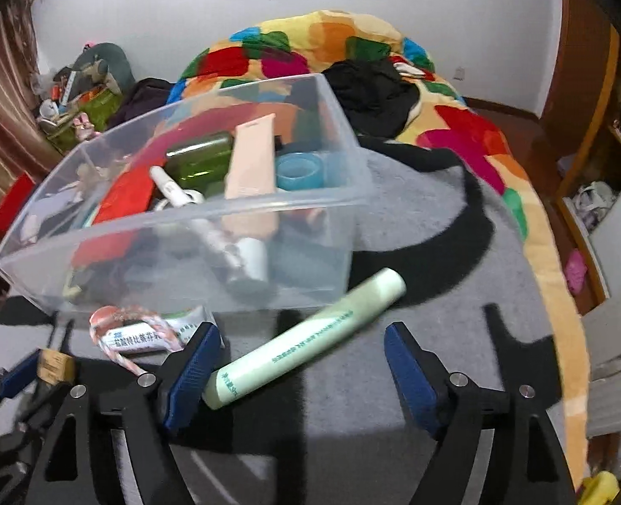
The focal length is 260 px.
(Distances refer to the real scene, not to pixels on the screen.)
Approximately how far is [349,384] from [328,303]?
0.04m

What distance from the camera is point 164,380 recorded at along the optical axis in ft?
0.22

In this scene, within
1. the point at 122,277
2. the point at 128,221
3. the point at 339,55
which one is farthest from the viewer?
the point at 339,55

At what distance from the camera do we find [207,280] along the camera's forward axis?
10.2 cm

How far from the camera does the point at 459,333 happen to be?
11.4 cm

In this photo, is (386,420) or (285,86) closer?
(386,420)

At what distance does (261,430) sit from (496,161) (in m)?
0.53

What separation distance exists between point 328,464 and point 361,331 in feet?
0.21

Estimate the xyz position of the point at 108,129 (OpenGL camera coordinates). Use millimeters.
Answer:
(-754, 475, -681)

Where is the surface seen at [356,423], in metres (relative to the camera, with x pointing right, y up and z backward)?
(0.021, -0.073, -0.094)

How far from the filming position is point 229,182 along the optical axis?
0.16 m

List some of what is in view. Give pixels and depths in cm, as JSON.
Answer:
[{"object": "pale green tube", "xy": [306, 337], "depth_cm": 10.8}, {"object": "colourful quilt", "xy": [348, 44], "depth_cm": 58.0}]

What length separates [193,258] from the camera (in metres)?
0.09

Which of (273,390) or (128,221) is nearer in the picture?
(128,221)

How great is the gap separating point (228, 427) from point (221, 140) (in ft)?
0.61

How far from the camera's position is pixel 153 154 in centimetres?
20.3

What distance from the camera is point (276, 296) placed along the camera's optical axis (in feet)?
0.38

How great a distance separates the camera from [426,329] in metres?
0.12
